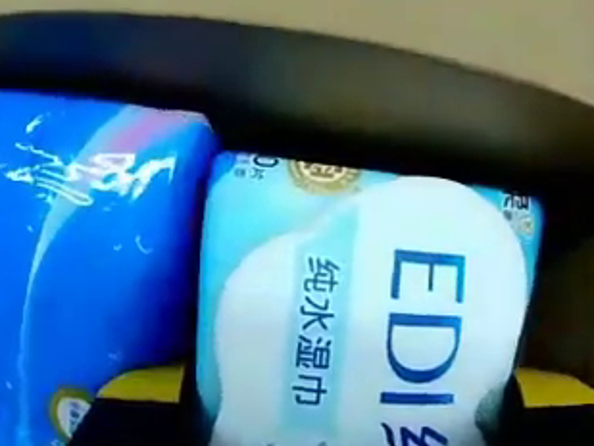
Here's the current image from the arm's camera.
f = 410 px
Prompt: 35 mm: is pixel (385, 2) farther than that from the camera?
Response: yes

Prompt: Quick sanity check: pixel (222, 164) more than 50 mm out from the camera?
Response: yes

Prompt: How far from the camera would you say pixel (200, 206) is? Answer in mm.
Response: around 101 mm

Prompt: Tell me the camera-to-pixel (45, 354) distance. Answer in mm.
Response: around 86 mm

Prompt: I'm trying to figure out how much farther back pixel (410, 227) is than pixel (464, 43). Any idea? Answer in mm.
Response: around 23 mm

